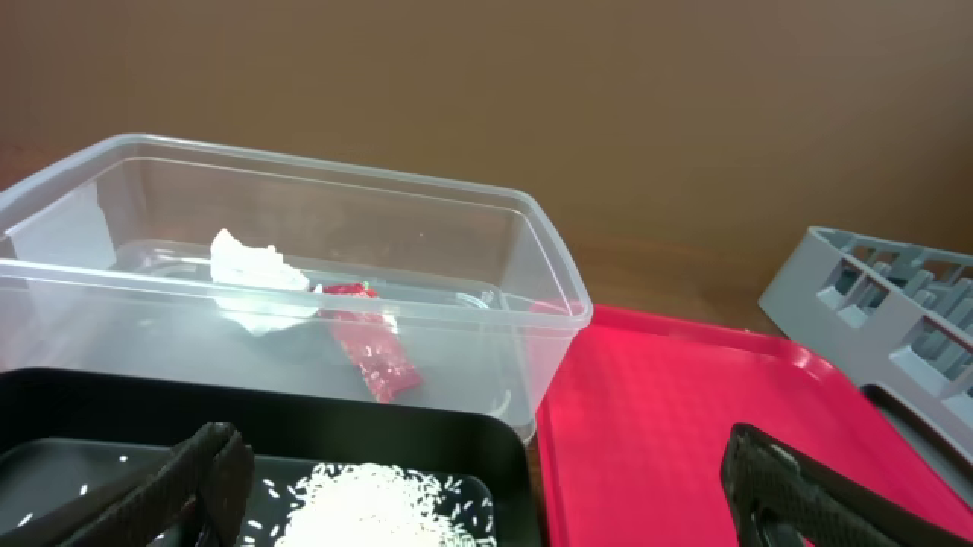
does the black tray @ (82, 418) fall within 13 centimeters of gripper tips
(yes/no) no
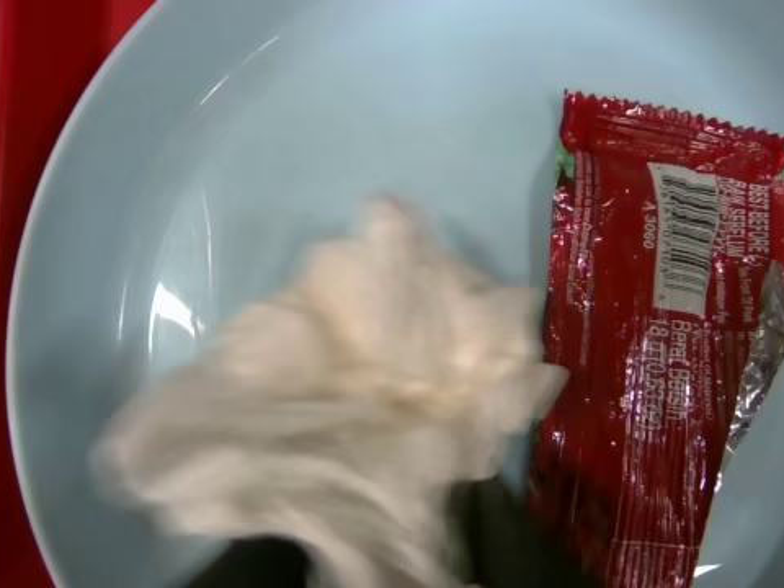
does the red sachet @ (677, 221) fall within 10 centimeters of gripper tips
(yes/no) yes
